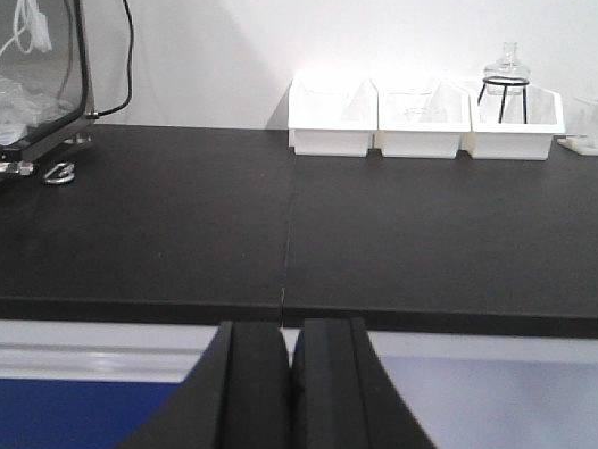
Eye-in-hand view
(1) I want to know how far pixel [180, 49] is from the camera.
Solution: 44.8 inches
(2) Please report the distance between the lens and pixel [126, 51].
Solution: 44.9 inches
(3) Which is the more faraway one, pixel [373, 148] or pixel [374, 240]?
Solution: Pixel [373, 148]
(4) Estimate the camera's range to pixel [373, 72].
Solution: 45.1 inches
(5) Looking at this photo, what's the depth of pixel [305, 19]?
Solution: 43.6 inches
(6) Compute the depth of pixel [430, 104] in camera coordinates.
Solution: 43.4 inches
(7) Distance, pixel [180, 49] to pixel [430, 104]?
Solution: 20.2 inches
